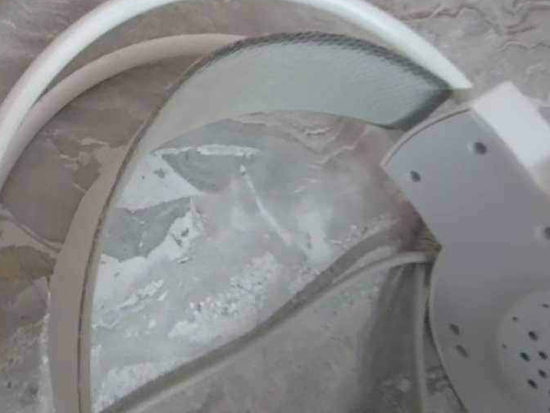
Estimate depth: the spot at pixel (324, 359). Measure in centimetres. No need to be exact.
21 centimetres
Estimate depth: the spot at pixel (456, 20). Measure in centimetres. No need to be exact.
29 centimetres
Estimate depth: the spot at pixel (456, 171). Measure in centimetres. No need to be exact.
20 centimetres
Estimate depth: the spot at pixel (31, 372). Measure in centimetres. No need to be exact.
14 centimetres
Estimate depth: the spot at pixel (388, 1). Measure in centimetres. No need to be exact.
26 centimetres
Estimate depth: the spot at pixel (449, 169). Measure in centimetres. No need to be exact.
20 centimetres
